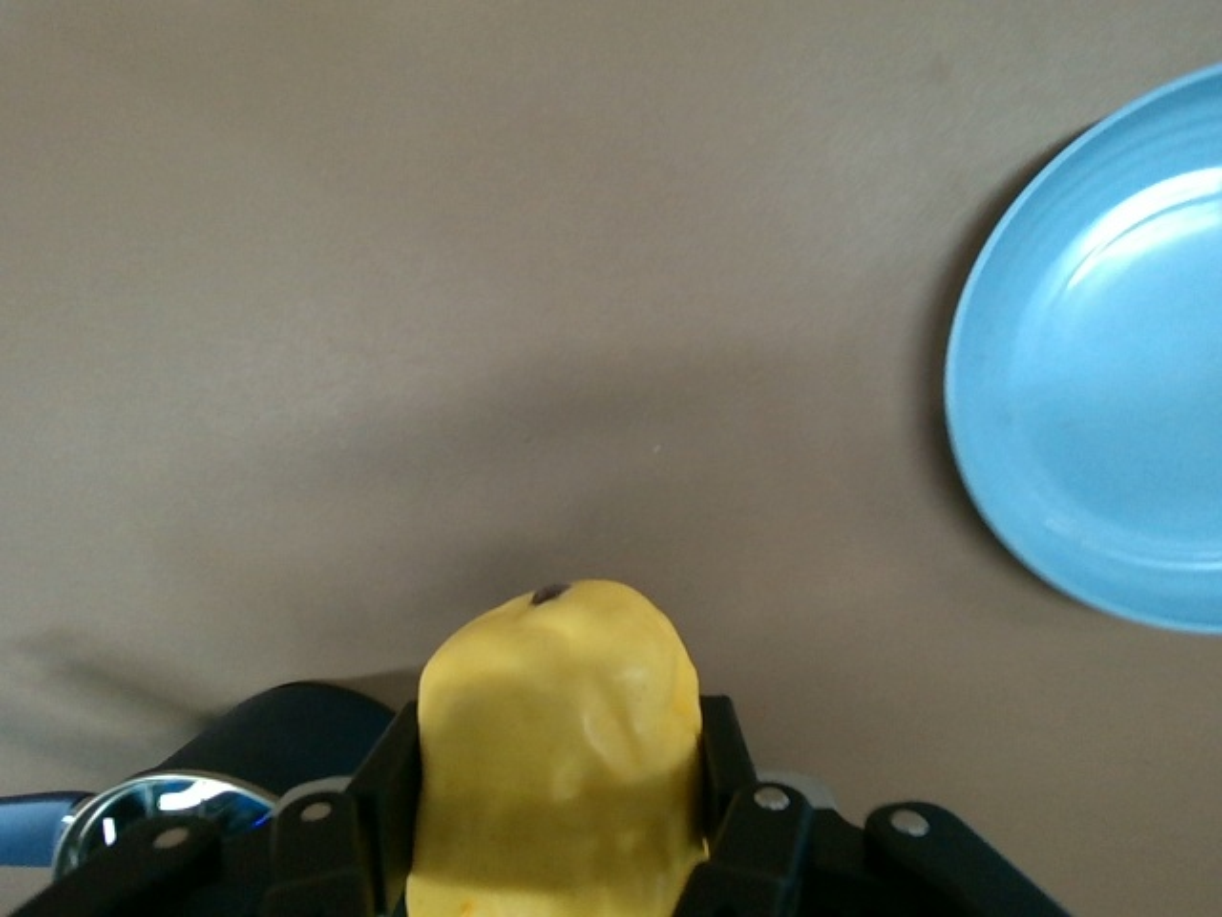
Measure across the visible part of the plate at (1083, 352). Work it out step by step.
Real size ≈ 16.7 cm
Edges: (1083, 134), (1083, 600)
Size in pixels = 600 − 134 = 466 px
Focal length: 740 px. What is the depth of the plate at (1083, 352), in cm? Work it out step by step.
Depth = focal length × real size / size in pixels = 740 × 16.7 / 466 = 26.5 cm
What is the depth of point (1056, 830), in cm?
32.3
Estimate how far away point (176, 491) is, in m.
0.373
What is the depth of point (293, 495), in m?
0.360
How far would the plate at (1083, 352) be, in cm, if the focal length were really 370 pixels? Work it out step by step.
Depth = focal length × real size / size in pixels = 370 × 16.7 / 466 = 13.3 cm
